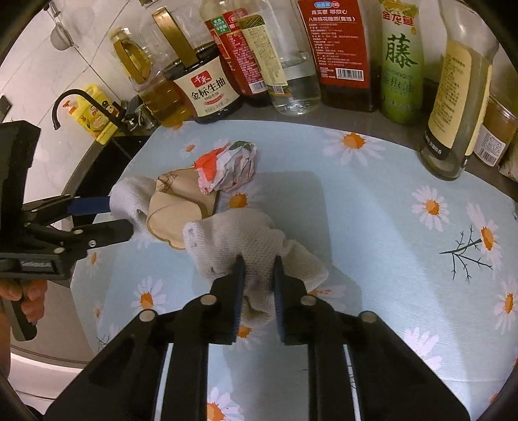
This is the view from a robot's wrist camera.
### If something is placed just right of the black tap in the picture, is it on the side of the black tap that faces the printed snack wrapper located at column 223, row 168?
yes

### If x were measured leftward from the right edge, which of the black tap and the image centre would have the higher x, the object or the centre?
the object

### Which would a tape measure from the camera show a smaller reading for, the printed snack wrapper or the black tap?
the printed snack wrapper

